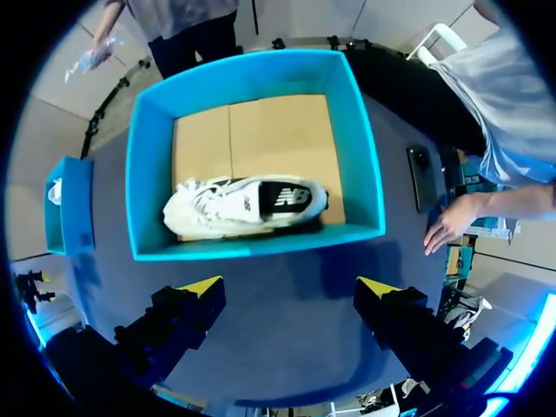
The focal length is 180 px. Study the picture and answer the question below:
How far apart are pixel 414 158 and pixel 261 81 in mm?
379

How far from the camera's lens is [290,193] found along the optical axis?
29.6 centimetres

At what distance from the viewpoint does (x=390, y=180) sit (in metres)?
0.356

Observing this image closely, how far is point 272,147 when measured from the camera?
341 millimetres

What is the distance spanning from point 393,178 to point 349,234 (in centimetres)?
23.7

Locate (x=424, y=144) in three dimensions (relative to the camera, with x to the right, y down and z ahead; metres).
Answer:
(0.349, -0.180, 0.357)

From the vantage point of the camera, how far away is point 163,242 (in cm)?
28.7

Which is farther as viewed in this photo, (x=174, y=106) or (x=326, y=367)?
(x=326, y=367)

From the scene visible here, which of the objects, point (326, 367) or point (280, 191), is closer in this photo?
point (280, 191)

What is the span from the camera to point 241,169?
13.43 inches

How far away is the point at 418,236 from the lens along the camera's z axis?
1.189 feet

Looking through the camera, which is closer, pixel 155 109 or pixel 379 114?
pixel 155 109

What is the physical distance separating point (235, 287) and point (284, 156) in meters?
0.285

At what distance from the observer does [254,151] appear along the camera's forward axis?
1.117 ft

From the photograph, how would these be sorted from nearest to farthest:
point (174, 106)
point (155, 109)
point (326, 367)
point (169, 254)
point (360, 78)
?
point (169, 254), point (155, 109), point (174, 106), point (360, 78), point (326, 367)

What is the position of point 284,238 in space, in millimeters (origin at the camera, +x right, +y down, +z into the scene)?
(-8, 35, 257)

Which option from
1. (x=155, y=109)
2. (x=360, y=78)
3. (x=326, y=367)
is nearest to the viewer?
(x=155, y=109)

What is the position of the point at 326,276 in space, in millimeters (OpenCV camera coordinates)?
(74, 129, 355)

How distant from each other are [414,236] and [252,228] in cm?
36.9

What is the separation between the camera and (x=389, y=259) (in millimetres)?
360

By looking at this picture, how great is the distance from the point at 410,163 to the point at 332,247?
273mm

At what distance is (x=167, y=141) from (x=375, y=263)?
52.9 cm

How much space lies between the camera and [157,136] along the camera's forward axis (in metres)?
0.272
